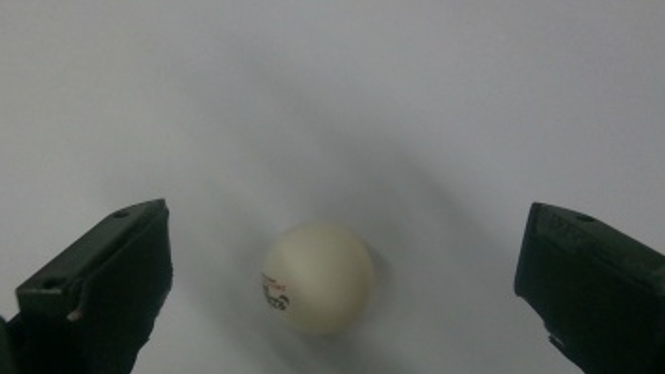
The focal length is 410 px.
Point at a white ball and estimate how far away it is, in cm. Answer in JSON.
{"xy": [318, 265], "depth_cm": 13.3}
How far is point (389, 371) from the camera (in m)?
0.162
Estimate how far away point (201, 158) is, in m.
0.180
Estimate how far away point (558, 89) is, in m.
0.207
